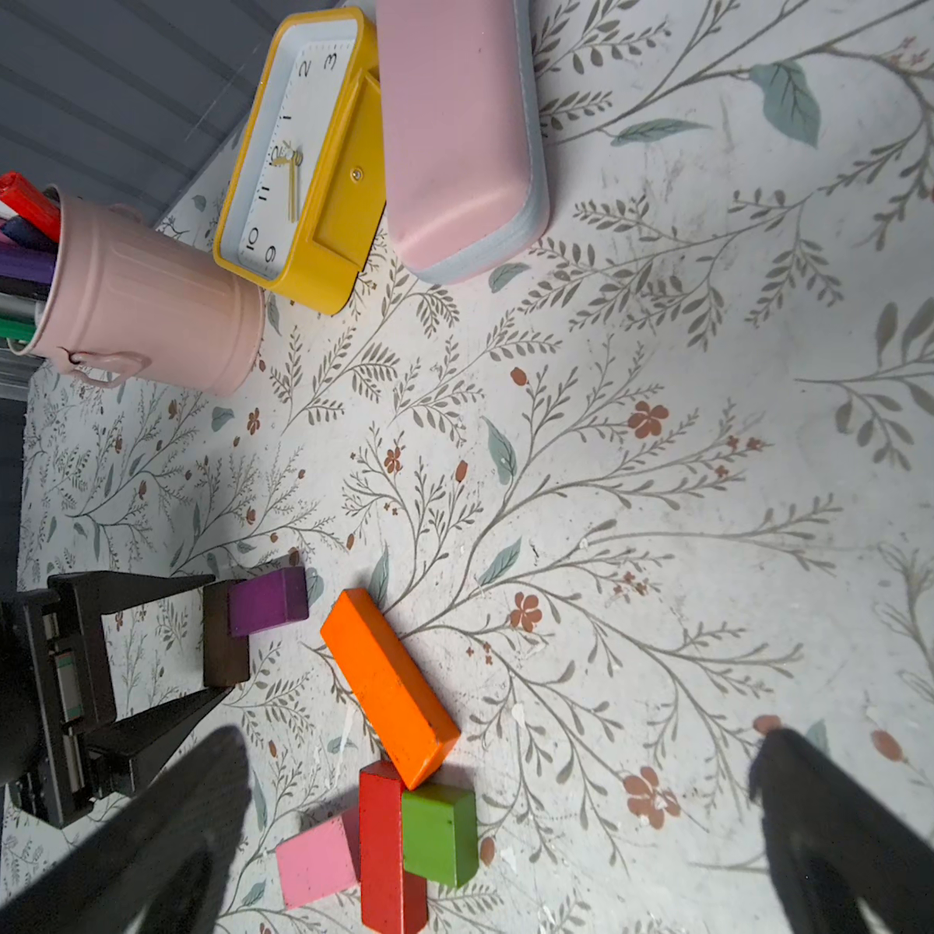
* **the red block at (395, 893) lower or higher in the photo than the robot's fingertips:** lower
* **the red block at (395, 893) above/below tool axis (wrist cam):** 17 cm down
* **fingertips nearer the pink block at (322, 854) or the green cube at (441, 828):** the green cube
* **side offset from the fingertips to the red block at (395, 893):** 5 cm to the left
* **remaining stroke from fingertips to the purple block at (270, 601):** 17 cm
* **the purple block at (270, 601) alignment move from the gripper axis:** 14 cm to the left; 12 cm down
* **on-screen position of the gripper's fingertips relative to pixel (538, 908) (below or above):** above
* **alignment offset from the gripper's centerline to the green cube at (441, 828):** 3 cm to the left; 14 cm down
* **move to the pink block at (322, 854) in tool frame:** 9 cm to the left; 19 cm down; 8 cm forward
